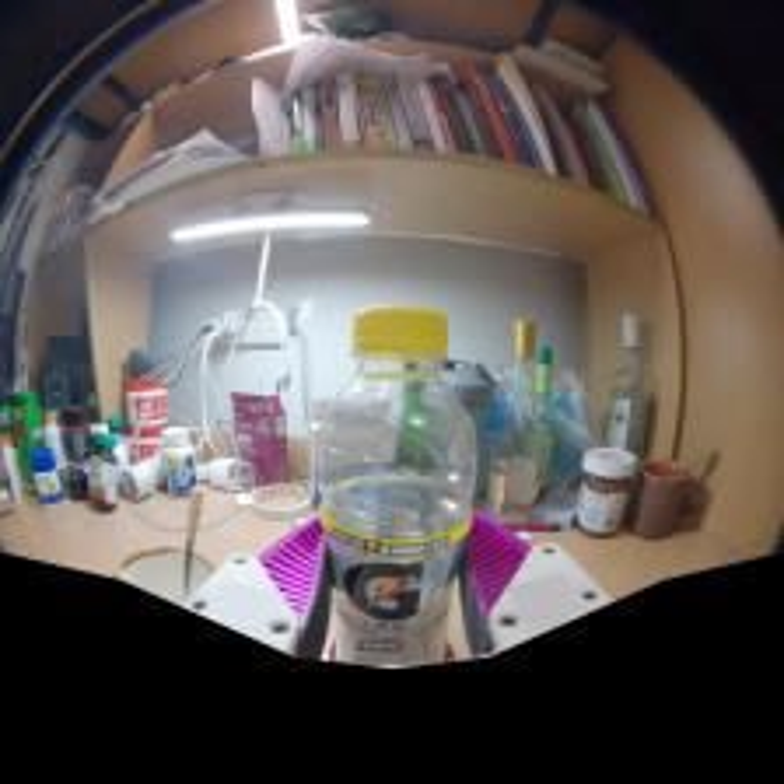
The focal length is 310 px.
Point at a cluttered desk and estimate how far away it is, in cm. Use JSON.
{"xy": [211, 526], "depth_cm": 33.1}
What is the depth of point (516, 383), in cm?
39.1
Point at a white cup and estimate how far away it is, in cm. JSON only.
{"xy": [141, 481], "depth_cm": 33.9}
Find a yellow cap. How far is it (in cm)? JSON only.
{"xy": [400, 334], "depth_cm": 9.3}
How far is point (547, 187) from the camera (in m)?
0.295
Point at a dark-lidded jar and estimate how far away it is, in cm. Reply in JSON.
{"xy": [610, 491], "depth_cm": 30.9}
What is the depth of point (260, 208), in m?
0.330
